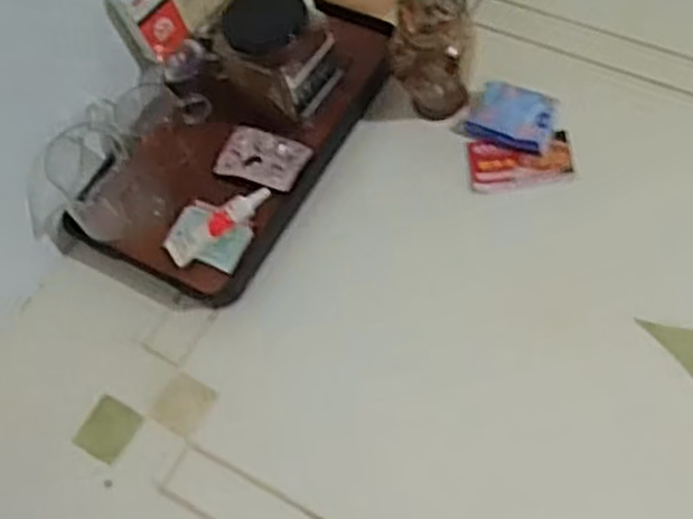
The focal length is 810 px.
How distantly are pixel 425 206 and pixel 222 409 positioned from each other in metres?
0.241

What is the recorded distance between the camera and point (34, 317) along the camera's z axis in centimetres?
74.2

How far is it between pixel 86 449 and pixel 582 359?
0.401 m

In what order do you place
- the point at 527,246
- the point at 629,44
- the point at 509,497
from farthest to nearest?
1. the point at 629,44
2. the point at 527,246
3. the point at 509,497

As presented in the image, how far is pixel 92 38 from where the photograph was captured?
832mm

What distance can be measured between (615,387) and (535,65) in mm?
362

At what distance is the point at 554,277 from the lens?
2.151 feet

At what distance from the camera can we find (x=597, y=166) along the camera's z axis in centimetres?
82.9

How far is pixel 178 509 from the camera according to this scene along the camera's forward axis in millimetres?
620

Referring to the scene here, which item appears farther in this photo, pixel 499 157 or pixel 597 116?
pixel 597 116

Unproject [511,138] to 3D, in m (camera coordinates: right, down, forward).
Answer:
(0.148, -0.110, 0.715)

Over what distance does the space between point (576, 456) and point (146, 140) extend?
47.2 cm

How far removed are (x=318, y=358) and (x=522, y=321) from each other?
0.171m

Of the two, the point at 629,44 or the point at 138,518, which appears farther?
the point at 629,44

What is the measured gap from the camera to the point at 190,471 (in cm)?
63.5

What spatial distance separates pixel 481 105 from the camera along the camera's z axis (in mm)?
738

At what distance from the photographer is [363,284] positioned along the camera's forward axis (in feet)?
2.251

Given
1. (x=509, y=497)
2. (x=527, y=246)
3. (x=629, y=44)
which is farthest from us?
(x=629, y=44)

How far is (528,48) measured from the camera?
81.6cm

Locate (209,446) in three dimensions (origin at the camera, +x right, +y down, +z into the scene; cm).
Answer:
(-10.6, 14.7, 64.3)

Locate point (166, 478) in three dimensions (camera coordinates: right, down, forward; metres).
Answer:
(-0.137, 0.168, 0.633)

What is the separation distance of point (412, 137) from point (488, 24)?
17.1 centimetres
